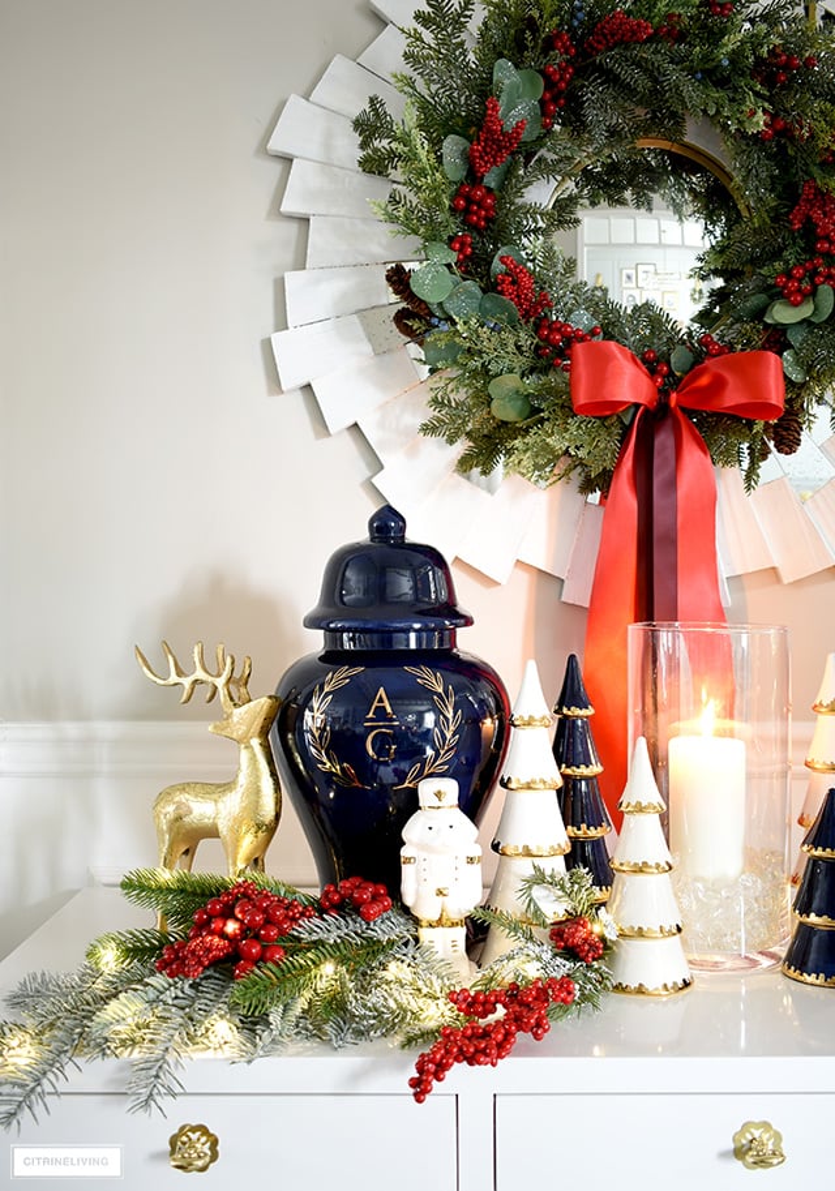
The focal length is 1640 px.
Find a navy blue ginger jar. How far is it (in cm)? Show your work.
Position in the image: (382, 705)
Opposite edges: (367, 877), (402, 517)
Apparent size = sqrt((402 - 367)**2 + (877 - 517)**2) = 362 px
True size ~ 34.7 cm
Distance = focal length * true size / apparent size = 1640 * 34.7 / 362 = 157.2 cm
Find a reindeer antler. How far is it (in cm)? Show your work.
Position in the image: (204, 676)
Opposite edges: (137, 660), (245, 685)
Apparent size = sqrt((245 - 137)**2 + (685 - 660)**2) = 111 px
True size ~ 11.3 cm
Distance = focal length * true size / apparent size = 1640 * 11.3 / 111 = 167.0 cm
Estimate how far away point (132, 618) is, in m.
1.885
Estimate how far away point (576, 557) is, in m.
1.872
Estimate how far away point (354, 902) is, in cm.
148.1
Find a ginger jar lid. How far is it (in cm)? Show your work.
Position in the image: (388, 590)
Opposite edges: (322, 583), (469, 613)
Apparent size = sqrt((469 - 322)**2 + (613 - 583)**2) = 150 px
True size ~ 14.6 cm
Distance = focal length * true size / apparent size = 1640 * 14.6 / 150 = 159.6 cm
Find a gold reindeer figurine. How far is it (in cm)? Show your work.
Position in the image: (222, 800)
Opposite edges: (222, 646), (230, 875)
Apparent size = sqrt((230 - 222)**2 + (875 - 646)**2) = 229 px
True size ~ 22.8 cm
Distance = focal length * true size / apparent size = 1640 * 22.8 / 229 = 163.3 cm
